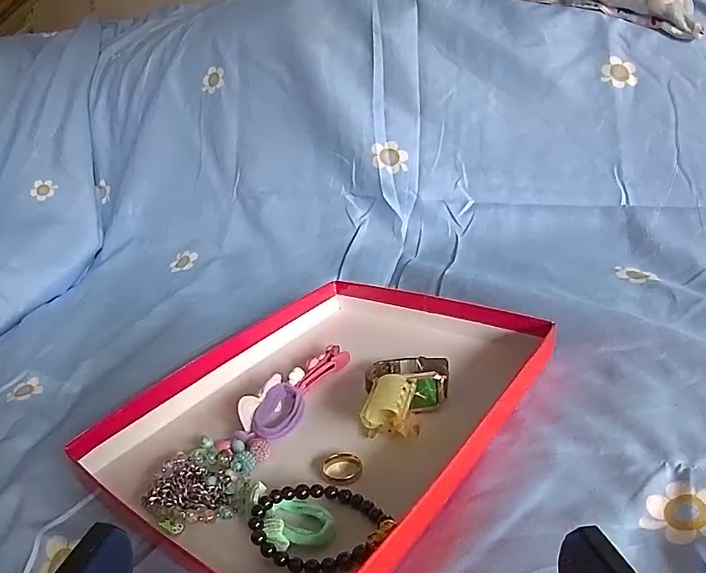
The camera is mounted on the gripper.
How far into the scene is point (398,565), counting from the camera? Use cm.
Point (398,565) sits about 20.0 cm away.
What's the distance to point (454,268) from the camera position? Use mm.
I'd estimate 526 mm.
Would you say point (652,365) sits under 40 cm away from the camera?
Yep
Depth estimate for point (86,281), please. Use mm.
I'd say 772 mm.
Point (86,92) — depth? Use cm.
It's roughly 86.8 cm from the lens.
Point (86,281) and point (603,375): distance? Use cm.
76.5 cm
